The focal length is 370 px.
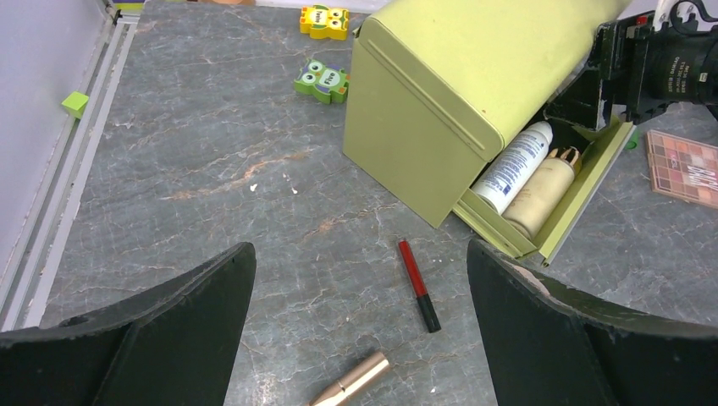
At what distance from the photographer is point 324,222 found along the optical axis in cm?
41.6

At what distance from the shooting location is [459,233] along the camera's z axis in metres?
0.429

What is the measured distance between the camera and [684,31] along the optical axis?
0.309m

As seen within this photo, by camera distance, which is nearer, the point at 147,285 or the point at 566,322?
the point at 566,322

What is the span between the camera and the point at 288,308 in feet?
1.216

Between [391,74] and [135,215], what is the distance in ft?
1.021

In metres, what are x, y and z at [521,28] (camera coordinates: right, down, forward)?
(0.135, -0.152, 0.313)

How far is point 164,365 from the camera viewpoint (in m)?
0.080

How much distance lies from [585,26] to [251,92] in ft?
1.267

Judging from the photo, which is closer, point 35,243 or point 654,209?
point 35,243

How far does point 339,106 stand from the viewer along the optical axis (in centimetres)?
49.1

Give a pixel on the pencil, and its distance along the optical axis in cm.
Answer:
[418, 285], 38.5 cm

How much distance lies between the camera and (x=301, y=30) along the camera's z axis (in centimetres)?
54.3

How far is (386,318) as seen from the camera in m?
0.377

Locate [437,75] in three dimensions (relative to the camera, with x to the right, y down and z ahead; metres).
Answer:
(0.054, -0.096, 0.273)

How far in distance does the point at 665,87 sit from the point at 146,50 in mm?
602

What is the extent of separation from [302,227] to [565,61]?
0.301 m

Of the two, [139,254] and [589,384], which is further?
[139,254]
